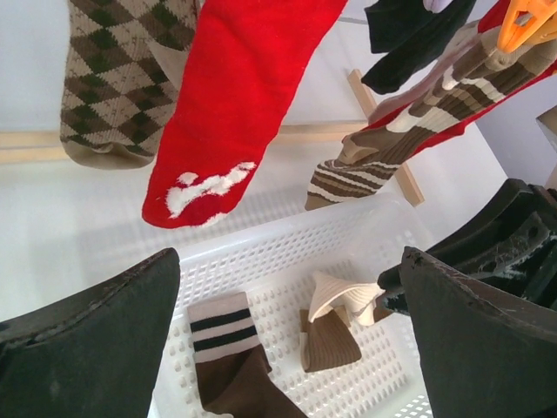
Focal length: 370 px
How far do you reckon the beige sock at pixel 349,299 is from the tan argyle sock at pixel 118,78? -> Estimated: 31.9 cm.
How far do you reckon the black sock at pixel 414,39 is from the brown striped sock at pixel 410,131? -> Estimated: 11.9 cm.
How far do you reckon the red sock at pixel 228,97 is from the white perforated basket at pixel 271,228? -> Estimated: 18.6 cm.
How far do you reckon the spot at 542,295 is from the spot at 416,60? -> Estimated: 24.8 cm.
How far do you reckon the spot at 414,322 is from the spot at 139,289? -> Estimated: 9.2 cm.
